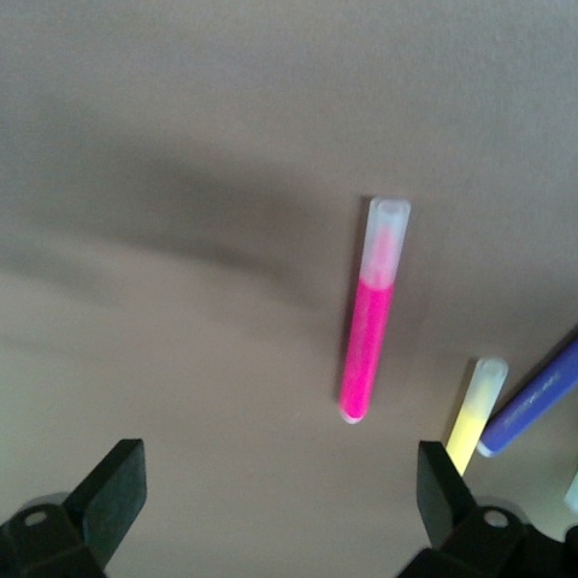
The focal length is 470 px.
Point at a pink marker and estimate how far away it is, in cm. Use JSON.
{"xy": [367, 331], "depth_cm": 21.3}
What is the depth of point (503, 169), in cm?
17.2
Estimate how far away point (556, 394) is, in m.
0.24
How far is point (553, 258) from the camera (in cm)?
19.7
